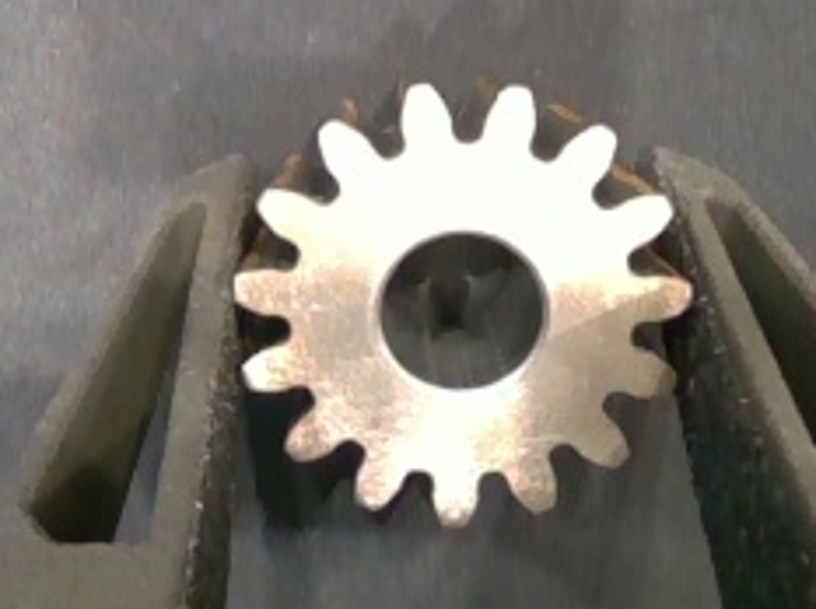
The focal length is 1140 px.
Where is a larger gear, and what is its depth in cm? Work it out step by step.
Location: (457, 197)
Edge pixels: (420, 470), (511, 89)
Size in pixels = sqrt((511 - 420)^2 + (470 - 89)^2) = 392 px
Actual size: about 3.6 cm
Distance from the camera = focal length * actual size / size in pixels = 1140 * 3.6 / 392 = 10.5 cm
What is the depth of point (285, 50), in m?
0.12
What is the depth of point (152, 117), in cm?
12.6
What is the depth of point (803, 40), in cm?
12.2
